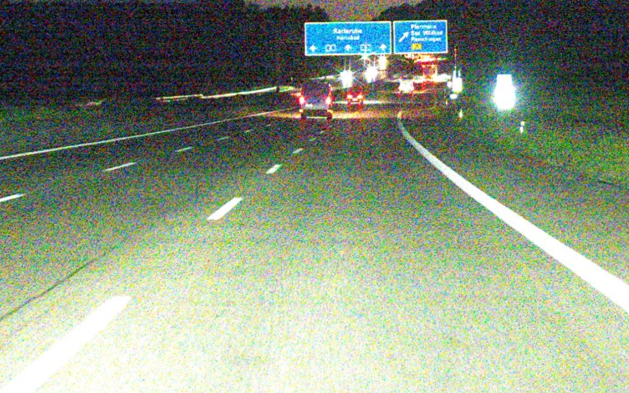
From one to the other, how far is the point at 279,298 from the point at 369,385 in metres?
5.35

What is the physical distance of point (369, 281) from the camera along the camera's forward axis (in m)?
19.0

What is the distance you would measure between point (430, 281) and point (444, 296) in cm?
115

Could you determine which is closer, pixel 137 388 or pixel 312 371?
pixel 137 388

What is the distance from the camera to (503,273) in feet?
65.8

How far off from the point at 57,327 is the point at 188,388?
3365 mm

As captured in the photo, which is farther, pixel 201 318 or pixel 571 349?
pixel 201 318

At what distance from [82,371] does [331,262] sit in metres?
8.87

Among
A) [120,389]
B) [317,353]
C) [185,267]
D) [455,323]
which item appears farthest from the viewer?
[185,267]

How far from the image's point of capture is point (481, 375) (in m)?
12.5

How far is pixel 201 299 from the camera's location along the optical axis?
17069 mm

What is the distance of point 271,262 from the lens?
843 inches

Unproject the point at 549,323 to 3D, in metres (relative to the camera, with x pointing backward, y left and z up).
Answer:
(-15.65, -1.70, -0.91)

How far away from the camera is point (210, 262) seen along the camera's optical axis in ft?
69.9

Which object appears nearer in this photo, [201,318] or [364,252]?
[201,318]

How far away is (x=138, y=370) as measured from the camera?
41.3 ft

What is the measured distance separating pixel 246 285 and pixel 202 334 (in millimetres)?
3933

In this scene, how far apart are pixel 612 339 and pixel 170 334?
2.98 metres

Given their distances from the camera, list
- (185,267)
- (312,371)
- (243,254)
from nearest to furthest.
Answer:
(312,371)
(185,267)
(243,254)

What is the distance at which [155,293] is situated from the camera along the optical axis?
58.2ft

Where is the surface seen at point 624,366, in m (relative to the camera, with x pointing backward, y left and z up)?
(-13.21, -1.89, -1.03)

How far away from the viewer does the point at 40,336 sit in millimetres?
14321

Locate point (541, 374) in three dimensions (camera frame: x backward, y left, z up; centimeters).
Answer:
(-1261, -133, -103)
